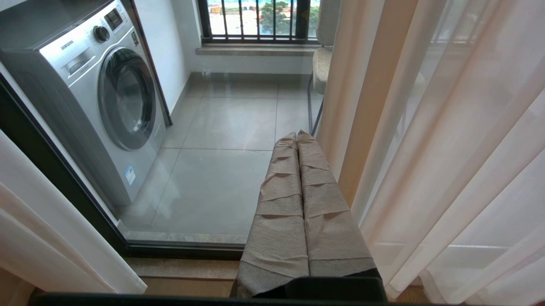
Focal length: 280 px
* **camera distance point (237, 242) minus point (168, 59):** -0.4 m
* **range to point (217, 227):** 1.3 m
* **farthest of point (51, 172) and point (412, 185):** point (51, 172)
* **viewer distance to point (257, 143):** 1.7 m
